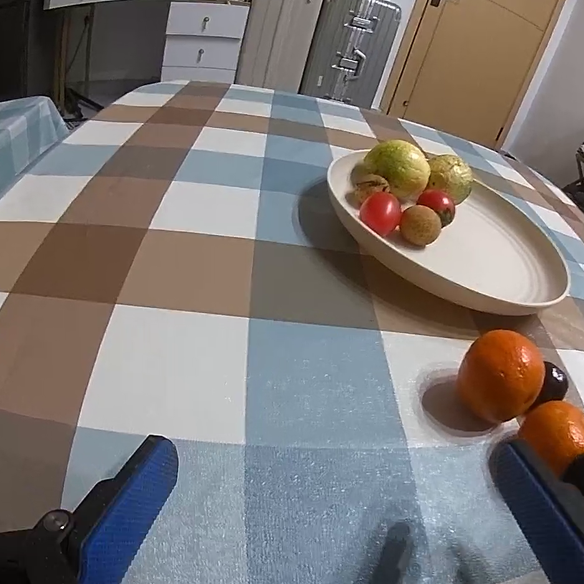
In the robot's view, is the small brown round fruit seen at [421, 225] wider than 2 cm? Return a boolean. true
If the green fruit seen at [400, 161] were picked up and set down at the cream plate seen at [490, 259], which way would it have moved across the image: left or right? right
Considering only the image's vertical axis, to reach the green fruit seen at [400, 161], which way does the cream plate seen at [490, 259] need to move? up
Imagine sliding the small brown round fruit seen at [421, 225] to where the cream plate seen at [490, 259] is: how far left/right, up/down and forward/back does it go, by the camera's axes? (in centimetres) Count right and up and forward as positive. [+6.9, -1.9, +3.0]
